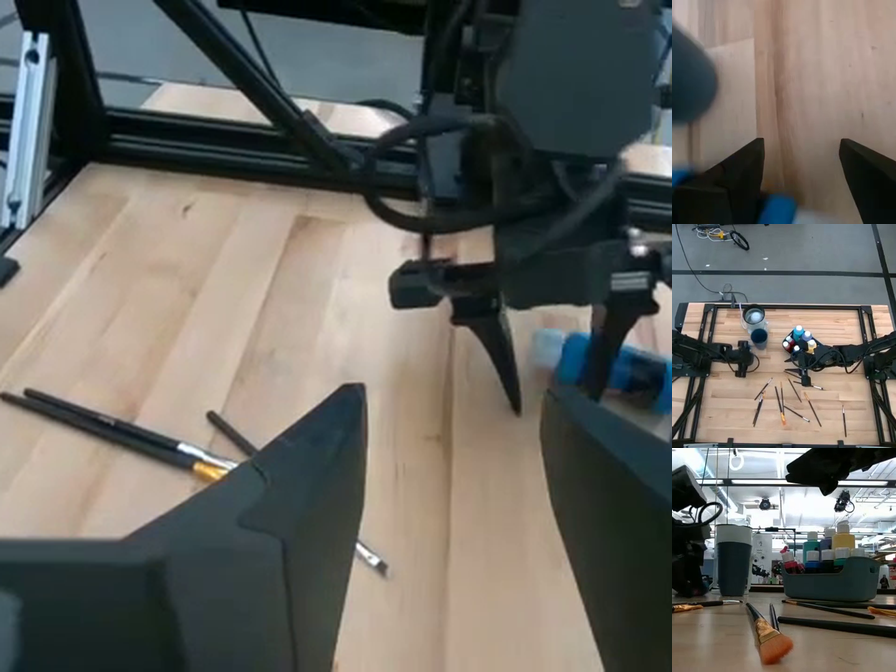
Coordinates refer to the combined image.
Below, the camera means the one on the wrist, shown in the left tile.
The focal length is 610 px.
The distance between the lens and pixel [659, 475] is 68 millimetres.
The distance between the lens and pixel [68, 233] is 493 millimetres.
The depth offset of pixel [30, 298] relative to the blue paint bottle at [615, 370] is 81 millimetres.
The depth of pixel [310, 299] is 443 millimetres.
Pixel [131, 417] lies at roughly 366 millimetres from the camera.
Of pixel [658, 532] and pixel [176, 331], the lower depth value goes to pixel [658, 532].
